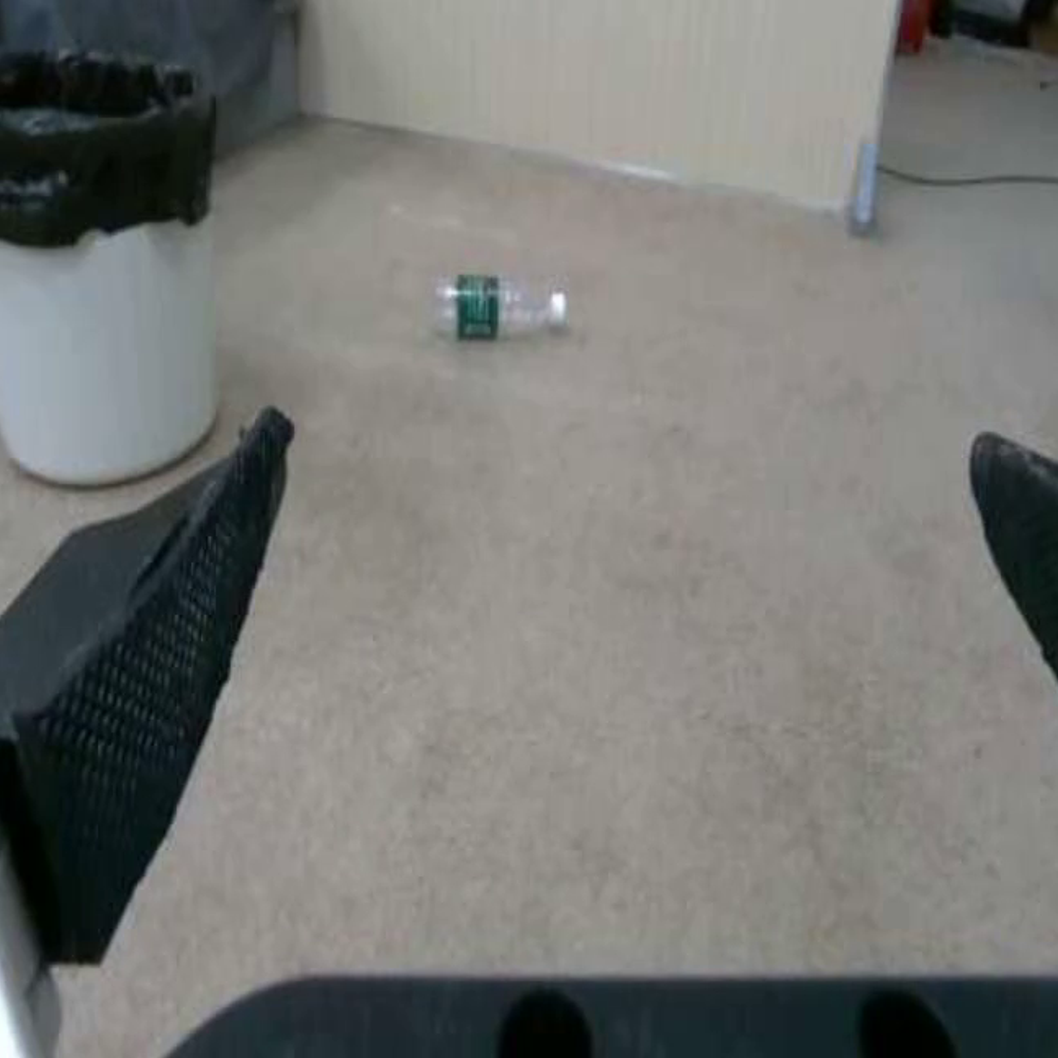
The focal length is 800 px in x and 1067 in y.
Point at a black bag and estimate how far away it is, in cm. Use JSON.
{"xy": [31, 149], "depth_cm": 60.5}
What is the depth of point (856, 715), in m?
0.598
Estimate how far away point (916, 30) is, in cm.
344.7
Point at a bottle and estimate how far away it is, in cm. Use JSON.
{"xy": [479, 304], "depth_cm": 100.8}
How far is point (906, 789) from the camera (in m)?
0.551
